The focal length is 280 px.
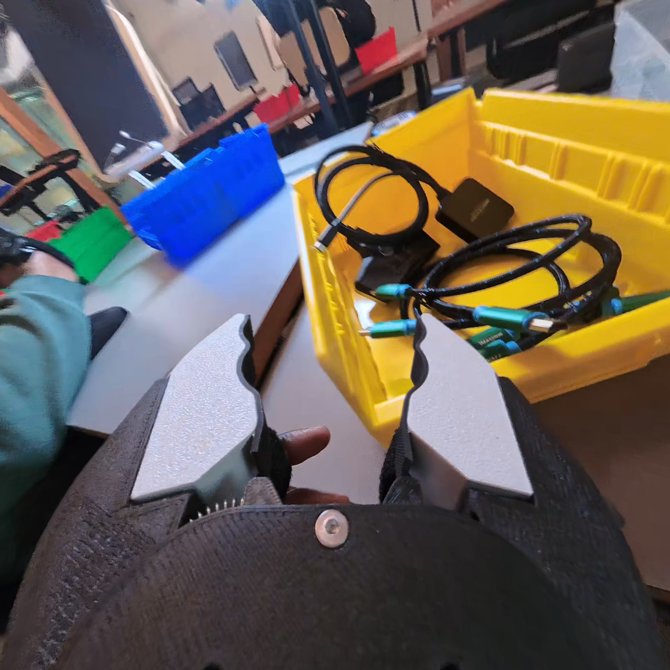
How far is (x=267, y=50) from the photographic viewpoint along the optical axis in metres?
2.377

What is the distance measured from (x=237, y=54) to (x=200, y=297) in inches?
113.03

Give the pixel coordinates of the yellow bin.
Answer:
[341, 348]

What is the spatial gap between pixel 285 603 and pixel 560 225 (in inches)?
11.06

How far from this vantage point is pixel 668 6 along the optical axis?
263 mm

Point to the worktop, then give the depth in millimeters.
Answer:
(203, 290), 405 millimeters

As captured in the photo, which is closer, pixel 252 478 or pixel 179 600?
pixel 179 600

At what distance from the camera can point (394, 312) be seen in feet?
0.873

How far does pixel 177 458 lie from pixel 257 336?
0.716 feet

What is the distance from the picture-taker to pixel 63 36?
59.5cm

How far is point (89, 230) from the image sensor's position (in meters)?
0.771

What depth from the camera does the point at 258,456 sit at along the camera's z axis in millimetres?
71

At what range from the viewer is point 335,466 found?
19.6cm

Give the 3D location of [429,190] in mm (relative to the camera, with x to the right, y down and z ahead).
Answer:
(107, -166, 321)

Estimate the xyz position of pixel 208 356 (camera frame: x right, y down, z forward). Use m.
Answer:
(-0.044, 0.007, 0.097)

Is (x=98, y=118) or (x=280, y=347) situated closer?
(x=280, y=347)

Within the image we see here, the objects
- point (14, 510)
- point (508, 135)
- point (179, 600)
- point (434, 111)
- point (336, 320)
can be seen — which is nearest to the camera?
point (179, 600)

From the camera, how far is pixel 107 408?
0.976ft

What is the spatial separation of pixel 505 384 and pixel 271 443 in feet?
0.350
